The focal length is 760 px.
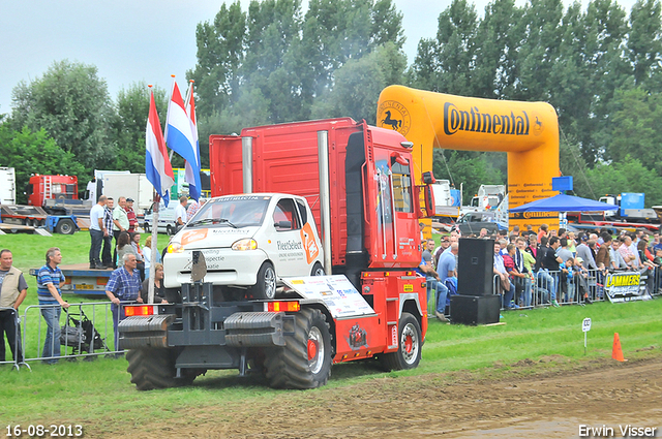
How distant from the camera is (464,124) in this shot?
2333 cm

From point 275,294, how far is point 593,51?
70.7 m

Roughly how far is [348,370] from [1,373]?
5.04m

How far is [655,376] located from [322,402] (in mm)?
4812

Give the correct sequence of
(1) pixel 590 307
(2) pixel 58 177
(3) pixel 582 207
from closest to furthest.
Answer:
1. (1) pixel 590 307
2. (3) pixel 582 207
3. (2) pixel 58 177

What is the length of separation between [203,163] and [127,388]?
163 feet

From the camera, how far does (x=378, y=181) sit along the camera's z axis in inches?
435

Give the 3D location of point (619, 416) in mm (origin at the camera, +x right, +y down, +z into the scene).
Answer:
(2833, 1943, 7469)

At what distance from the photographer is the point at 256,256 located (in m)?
8.98

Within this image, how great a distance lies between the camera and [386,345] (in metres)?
11.2

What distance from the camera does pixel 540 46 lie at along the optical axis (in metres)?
70.4

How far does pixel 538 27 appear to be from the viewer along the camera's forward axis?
7306cm

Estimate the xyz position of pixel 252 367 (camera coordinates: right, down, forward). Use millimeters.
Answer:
(-1035, 1960, 10062)

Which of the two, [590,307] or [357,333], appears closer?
[357,333]

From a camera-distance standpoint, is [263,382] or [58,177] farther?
[58,177]

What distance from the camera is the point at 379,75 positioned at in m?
56.6

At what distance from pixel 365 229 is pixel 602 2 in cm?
7365

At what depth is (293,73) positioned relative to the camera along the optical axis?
6419cm

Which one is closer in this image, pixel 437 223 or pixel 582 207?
pixel 582 207

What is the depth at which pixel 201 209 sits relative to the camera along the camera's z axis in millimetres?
9977

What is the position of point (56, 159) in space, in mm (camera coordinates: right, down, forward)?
(-18714, -4088, 51750)

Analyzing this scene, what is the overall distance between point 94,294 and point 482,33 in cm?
6249

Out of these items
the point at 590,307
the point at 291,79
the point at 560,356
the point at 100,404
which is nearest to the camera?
the point at 100,404
